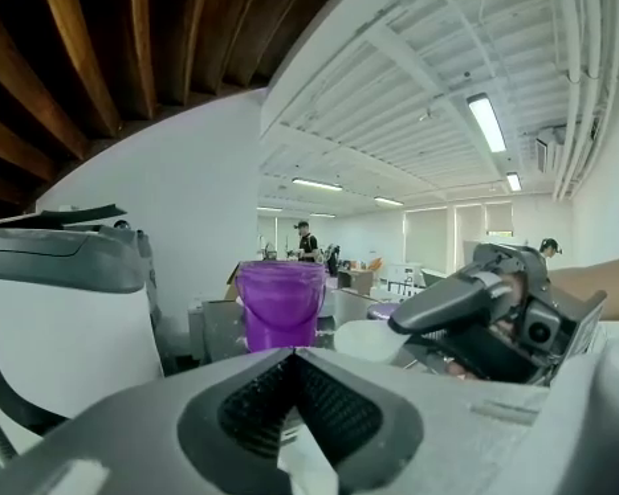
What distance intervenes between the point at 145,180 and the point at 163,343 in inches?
47.29

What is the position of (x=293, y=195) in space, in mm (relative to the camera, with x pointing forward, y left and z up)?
(4721, 371, 1265)

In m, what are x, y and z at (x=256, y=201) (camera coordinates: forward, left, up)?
(1.656, 0.451, 0.396)

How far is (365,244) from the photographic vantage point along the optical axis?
5494 millimetres

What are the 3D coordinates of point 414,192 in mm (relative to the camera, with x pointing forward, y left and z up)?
(4749, -2661, 1381)

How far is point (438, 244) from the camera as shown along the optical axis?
4778mm

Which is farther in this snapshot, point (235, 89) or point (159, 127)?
point (235, 89)

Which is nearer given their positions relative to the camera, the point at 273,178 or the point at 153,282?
the point at 153,282

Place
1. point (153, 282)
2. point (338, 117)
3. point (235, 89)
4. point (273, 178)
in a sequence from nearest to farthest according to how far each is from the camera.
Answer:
point (153, 282)
point (235, 89)
point (338, 117)
point (273, 178)

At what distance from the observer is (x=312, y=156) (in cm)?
317.7

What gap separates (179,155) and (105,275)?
1.372 m

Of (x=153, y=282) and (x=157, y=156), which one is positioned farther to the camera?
(x=157, y=156)

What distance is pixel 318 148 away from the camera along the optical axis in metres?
2.716

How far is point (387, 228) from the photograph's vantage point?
17.522ft

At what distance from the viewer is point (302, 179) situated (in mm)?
3867

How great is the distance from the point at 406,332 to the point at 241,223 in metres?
1.609

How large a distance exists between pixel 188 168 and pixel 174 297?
977 millimetres

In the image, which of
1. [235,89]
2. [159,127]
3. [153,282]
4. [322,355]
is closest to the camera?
[322,355]

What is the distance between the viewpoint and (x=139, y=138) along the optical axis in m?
1.005

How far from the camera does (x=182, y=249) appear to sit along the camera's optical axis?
130.2 cm

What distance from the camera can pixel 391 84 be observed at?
1494 mm

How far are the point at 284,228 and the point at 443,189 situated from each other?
406.2 centimetres

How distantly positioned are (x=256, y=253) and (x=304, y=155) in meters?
2.153
